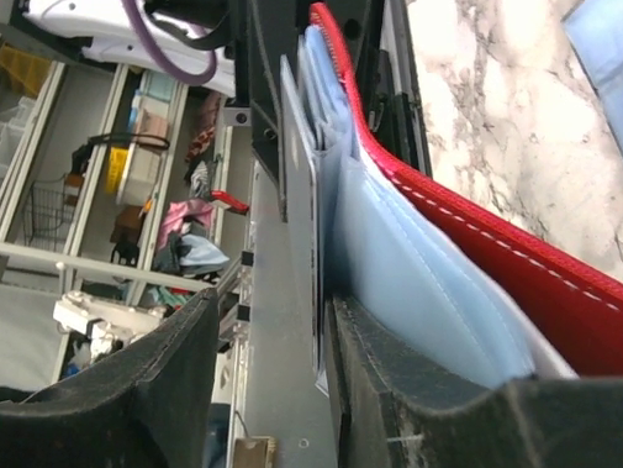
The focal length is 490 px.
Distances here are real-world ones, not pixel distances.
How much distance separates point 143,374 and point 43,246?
2530 millimetres

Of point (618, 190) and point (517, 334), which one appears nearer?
point (517, 334)

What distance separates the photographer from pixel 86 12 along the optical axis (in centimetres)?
36.6

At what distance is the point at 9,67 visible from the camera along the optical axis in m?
2.37

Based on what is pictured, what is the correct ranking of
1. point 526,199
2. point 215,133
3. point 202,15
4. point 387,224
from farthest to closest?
1. point 215,133
2. point 526,199
3. point 202,15
4. point 387,224

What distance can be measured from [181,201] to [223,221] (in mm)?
243

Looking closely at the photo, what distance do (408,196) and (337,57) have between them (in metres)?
0.05

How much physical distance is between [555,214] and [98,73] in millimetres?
2868

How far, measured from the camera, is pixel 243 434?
81.0 cm

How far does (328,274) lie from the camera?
13.5cm

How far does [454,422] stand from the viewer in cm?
4.1

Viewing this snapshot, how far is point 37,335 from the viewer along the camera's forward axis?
243.1 centimetres

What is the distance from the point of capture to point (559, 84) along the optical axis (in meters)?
0.36

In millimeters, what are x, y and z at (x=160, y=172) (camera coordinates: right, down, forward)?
(-764, -312, 2422)

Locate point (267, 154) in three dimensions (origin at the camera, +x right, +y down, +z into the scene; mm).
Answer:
(-22, -38, 235)

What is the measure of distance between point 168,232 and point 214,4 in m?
2.12

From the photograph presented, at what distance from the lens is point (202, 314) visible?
0.12 m

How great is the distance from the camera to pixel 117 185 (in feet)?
7.71

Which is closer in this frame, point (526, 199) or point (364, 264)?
point (364, 264)

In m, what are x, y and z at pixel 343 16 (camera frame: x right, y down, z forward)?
(0.013, -0.090, 0.201)

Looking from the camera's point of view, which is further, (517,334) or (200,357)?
(200,357)

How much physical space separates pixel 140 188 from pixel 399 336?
2422 mm

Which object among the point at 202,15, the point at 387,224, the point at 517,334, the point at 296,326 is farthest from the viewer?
the point at 296,326
